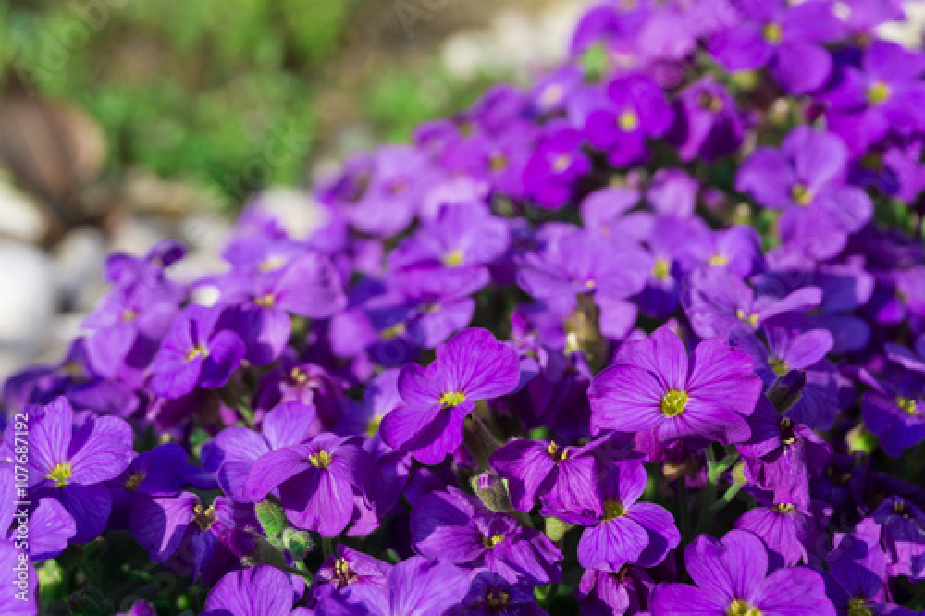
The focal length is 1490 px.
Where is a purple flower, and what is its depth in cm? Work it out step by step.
Location: (676, 389)
Edges: (591, 389), (759, 391)
Size in the image = sqrt((759 - 591)**2 + (391 - 389)**2) = 168 px
Real size ~ 2.0 cm
Distance = focal length * real size / size in the image = 1490 * 2.0 / 168 = 17.7 cm
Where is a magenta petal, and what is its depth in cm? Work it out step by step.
Location: (478, 365)
Edges: (437, 357), (518, 374)
Size in the image = sqrt((518 - 437)**2 + (374 - 357)**2) = 83 px
Real size ~ 1.0 cm
Distance = focal length * real size / size in the image = 1490 * 1.0 / 83 = 18.0 cm
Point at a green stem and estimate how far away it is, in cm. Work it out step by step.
Location: (711, 489)
Edges: (702, 533), (729, 454)
Size in the image = sqrt((729 - 702)**2 + (533 - 454)**2) = 83 px
Real size ~ 1.0 cm
Distance = focal length * real size / size in the image = 1490 * 1.0 / 83 = 18.0 cm
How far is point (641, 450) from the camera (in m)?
0.175
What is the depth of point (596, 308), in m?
0.215
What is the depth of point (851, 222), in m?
0.229
